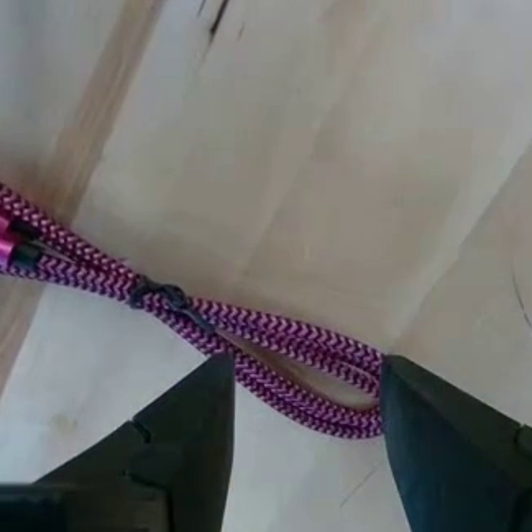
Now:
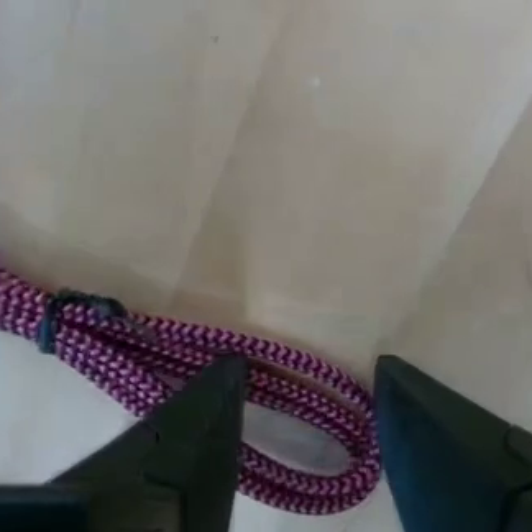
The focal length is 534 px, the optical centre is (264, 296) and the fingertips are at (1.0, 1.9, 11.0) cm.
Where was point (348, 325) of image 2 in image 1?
[371, 311]
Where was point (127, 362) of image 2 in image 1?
[195, 329]
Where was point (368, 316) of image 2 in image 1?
[386, 305]
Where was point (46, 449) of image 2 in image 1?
[120, 394]
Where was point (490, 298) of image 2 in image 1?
[482, 303]
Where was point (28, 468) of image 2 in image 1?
[102, 406]
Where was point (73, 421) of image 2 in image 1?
[147, 369]
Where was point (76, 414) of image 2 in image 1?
[152, 363]
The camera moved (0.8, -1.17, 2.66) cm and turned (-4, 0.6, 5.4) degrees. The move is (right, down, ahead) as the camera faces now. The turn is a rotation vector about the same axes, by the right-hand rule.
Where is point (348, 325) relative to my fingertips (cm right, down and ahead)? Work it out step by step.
Match in image 1: (371, 311)
Lens distortion: small
With the camera's turn undone = (371, 311) rotated by (4, -0.6, -5.4) degrees = (364, 264)
Disparity in y = 264 - 325 = -61 px
Pixels from centre = 264 - 296 = -32 px
Depth = (focal length × move down - pixels from centre × move ahead) / disparity = (534 × (-1.17) - (-32) × 2.66) / (-61) = (-624.78 - (-85.12)) / (-61) = -539.66 / (-61) = 8.8 cm
Right of the camera = (x - centre x) × depth / focal length = (348 - 264) × 8.8 / 534 = 1.4 cm
Down from the camera = (y - centre y) × depth / focal length = (325 - 296) × 8.8 / 534 = 0.5 cm
Offset = (right, down, depth) - fingertips = (1.4, 0.5, 8.8) - (1.0, 1.9, 11.0) = (0.4, -1.4, -2.2) cm
Between the fingers? no
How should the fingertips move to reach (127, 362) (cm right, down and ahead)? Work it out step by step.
Match in image 1: (195, 329)
Lens distortion: small
With the camera's turn undone = (195, 329) rotated by (4, -0.6, -5.4) degrees = (191, 298)
Disparity in x = 191 - 127 = 64 px
Pixels from centre = 191 - 264 = -73 px
Depth = (focal length × move right - pixels from centre × move ahead) / disparity = (534 × 0.8 - (-73) × 2.66) / 64 = (427.2 - (-194.18)) / 64 = 621.38 / 64 = 9.7 cm
Right of the camera = (x - centre x) × depth / focal length = (127 - 264) × 9.7 / 534 = -2.5 cm
Down from the camera = (y - centre y) × depth / focal length = (362 - 296) × 9.7 / 534 = 1.2 cm
Offset = (right, down, depth) - fingertips = (-2.5, 1.2, 9.7) - (1.0, 1.9, 11.0) = (-3.5, -0.7, -1.3) cm
Between the fingers? maybe
